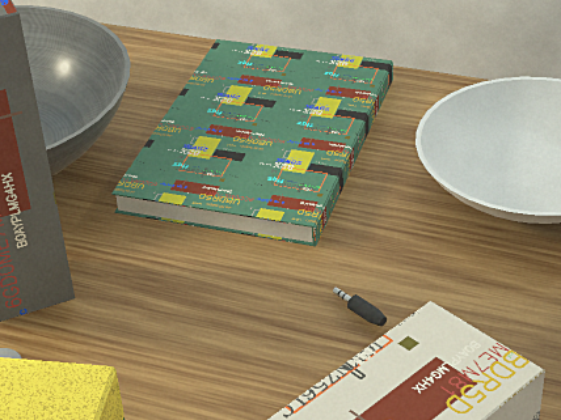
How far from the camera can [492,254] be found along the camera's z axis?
2.325 ft

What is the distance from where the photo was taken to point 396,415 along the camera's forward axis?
519 millimetres

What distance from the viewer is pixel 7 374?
59.2 cm

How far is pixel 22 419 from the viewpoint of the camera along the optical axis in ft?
1.867

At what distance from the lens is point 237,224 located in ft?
2.400

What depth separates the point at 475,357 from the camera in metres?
0.544

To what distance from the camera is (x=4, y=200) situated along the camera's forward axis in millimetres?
639

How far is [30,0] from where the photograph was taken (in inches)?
53.34
